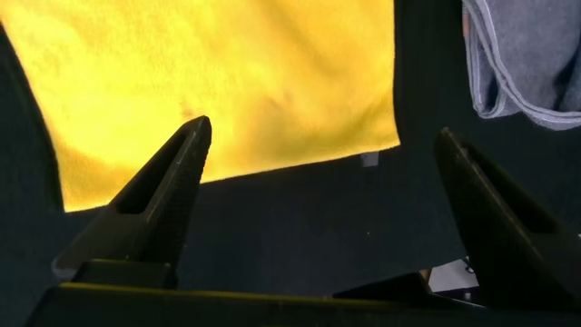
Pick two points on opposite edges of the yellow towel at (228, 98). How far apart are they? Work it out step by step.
Physical size ≈ 27.8 cm
Opposite edges: (38, 106), (392, 92)
Size in the image = sqrt((392 - 38)^2 + (106 - 92)^2) = 354 px
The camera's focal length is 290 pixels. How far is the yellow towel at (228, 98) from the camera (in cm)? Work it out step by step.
Distance from the camera = focal length * physical size / size in the image = 290 * 27.8 / 354 = 22.8 cm
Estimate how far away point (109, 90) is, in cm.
21.1
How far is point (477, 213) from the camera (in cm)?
9.9
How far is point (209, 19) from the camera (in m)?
0.206
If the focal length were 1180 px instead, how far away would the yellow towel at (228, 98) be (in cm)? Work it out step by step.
Distance from the camera = focal length * physical size / size in the image = 1180 * 27.8 / 354 = 92.7 cm
